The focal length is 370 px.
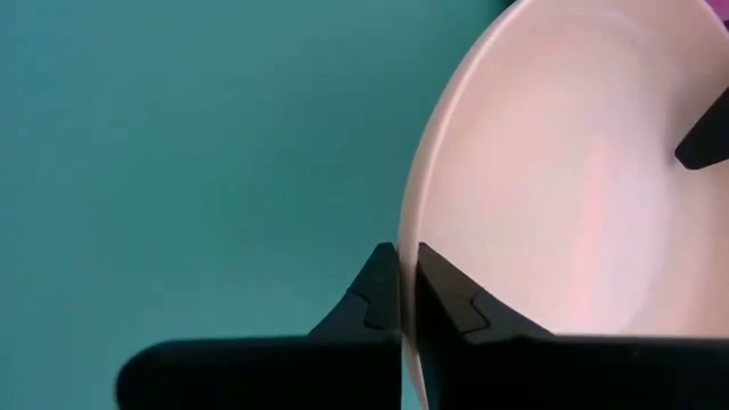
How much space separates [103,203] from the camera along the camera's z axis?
0.494 feet

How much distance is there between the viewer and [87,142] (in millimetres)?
146

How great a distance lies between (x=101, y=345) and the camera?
0.508 ft

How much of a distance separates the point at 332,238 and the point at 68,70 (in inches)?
5.18

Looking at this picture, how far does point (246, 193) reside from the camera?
17.5cm

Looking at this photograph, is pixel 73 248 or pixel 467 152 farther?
pixel 73 248

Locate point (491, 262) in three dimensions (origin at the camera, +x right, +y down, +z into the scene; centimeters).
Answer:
(4.6, 2.0, 13.2)

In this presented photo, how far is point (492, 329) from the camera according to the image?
0.198 feet

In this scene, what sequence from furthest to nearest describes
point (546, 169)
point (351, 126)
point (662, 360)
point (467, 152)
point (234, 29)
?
point (351, 126), point (234, 29), point (546, 169), point (467, 152), point (662, 360)

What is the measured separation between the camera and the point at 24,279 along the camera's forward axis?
14.2cm

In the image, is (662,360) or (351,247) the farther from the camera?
(351,247)

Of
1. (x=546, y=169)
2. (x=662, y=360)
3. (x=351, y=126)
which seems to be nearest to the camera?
(x=662, y=360)

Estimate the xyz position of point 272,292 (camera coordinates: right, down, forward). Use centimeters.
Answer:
(-4.4, 4.3, 18.5)

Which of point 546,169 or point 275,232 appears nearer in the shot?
point 546,169

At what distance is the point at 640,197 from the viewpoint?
0.17 m

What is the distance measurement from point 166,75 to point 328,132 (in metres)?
0.08

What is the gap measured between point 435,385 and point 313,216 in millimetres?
125

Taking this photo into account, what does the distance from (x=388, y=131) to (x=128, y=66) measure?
0.12 meters

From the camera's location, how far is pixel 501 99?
0.401 ft

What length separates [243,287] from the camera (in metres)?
0.18

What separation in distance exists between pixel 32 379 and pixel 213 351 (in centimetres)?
16.9

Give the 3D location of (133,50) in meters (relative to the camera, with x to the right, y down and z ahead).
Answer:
(-0.093, -0.064, 0.151)

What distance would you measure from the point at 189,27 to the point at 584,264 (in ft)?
0.65
